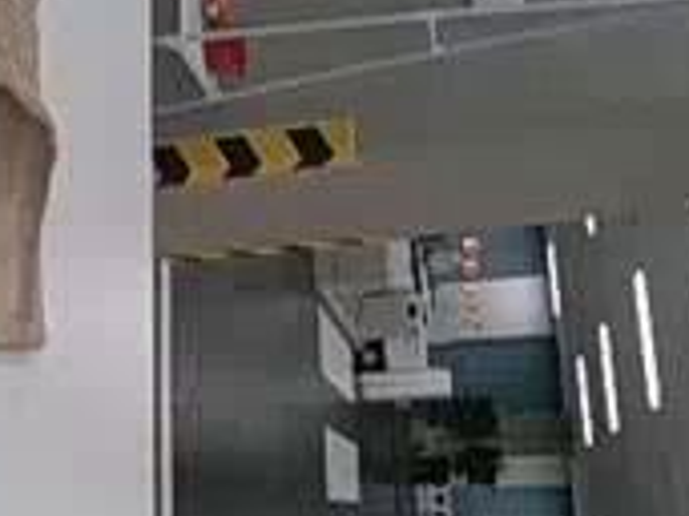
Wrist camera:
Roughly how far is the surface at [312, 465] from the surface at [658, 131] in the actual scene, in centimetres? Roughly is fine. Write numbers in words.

four hundred twenty-two centimetres

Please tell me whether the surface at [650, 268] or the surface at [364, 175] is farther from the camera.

the surface at [650, 268]

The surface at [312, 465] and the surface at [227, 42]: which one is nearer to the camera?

the surface at [227, 42]

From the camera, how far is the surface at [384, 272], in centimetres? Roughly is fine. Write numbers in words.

seven hundred fifty centimetres

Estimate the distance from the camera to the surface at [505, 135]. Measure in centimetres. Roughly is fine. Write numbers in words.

two hundred twenty-five centimetres

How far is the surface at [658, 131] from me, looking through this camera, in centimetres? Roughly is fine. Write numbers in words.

two hundred thirty-two centimetres

